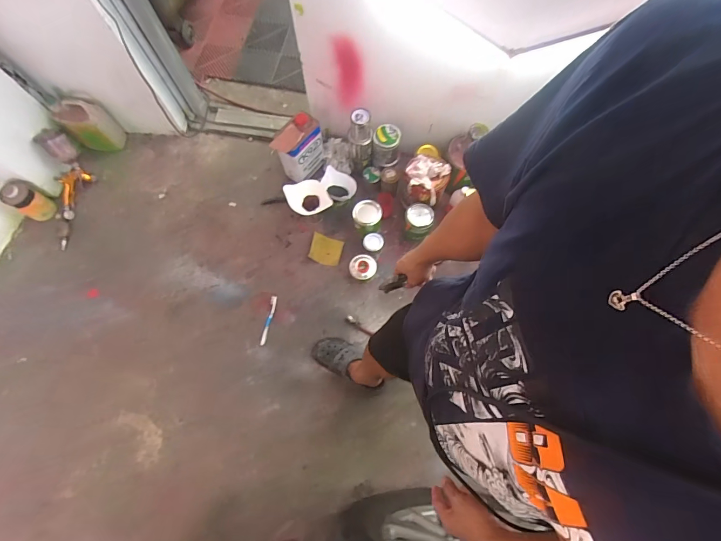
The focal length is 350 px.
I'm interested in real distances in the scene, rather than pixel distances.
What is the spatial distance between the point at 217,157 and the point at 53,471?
1.32 metres

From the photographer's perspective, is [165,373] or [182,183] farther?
[182,183]

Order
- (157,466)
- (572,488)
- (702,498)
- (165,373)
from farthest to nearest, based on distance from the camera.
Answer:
(165,373) → (157,466) → (572,488) → (702,498)

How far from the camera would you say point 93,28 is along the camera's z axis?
3.744 feet

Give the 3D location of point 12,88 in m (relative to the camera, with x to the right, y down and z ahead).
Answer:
(-1.290, -0.672, 1.309)

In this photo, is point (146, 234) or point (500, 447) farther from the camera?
point (146, 234)

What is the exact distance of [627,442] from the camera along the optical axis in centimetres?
17.5

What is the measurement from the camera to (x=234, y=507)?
1.19 meters

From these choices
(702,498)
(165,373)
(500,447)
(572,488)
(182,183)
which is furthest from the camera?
(182,183)

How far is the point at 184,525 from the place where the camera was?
114.6 centimetres

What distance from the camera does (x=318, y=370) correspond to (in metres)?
1.28

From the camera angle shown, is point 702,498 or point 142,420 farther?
point 142,420

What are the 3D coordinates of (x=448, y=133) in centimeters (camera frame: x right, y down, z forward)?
(37.2, -57.6, 149.3)

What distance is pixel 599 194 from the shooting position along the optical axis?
0.20 m

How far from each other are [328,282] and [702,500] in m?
1.28

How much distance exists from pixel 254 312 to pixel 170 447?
53.0cm

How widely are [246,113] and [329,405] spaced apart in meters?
1.33

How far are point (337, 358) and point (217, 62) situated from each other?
1661mm

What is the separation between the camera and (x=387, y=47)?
1084 millimetres

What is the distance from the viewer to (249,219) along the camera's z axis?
150.2cm

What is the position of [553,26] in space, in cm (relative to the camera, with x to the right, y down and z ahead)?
(54.1, -68.4, 99.4)

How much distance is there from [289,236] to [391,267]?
436 mm

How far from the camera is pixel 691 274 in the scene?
15.4cm
